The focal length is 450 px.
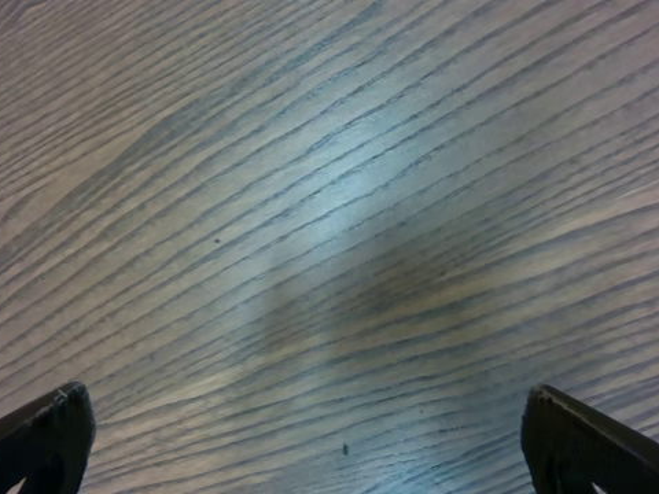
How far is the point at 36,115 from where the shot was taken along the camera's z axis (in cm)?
21.0

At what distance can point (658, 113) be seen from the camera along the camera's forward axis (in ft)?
0.588

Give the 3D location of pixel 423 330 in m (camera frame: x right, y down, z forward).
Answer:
(0.040, 0.036, 0.194)

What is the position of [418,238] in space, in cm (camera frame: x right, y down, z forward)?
(3.7, -0.4, 19.2)

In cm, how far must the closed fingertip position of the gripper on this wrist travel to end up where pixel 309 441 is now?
12.1

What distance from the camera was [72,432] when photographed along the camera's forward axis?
0.276 feet

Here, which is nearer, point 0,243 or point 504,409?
point 504,409

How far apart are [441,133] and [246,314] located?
117mm

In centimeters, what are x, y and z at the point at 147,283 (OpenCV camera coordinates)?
(-8.7, 1.7, 20.8)

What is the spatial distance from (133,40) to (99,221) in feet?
0.286

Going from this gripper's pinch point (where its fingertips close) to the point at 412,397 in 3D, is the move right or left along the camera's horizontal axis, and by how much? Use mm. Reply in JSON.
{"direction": "right", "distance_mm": 42}

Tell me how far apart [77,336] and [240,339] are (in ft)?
0.278

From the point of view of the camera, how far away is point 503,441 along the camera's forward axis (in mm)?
193

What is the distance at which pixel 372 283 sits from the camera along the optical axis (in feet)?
0.642

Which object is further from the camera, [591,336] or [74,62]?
[74,62]

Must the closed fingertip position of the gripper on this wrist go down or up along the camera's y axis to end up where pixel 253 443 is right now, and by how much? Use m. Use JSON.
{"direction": "down", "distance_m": 0.058}

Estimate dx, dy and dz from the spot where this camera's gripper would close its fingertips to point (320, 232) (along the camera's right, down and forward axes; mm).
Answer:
(1, -41, 102)

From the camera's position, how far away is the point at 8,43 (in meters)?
0.210

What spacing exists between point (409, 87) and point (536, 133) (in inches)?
2.15

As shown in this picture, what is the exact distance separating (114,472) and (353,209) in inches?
6.93

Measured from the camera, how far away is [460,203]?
0.622 ft

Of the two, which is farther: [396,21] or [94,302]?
[94,302]

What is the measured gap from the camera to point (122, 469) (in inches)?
8.47

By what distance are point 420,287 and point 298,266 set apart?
5.4 centimetres

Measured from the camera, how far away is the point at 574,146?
0.601ft
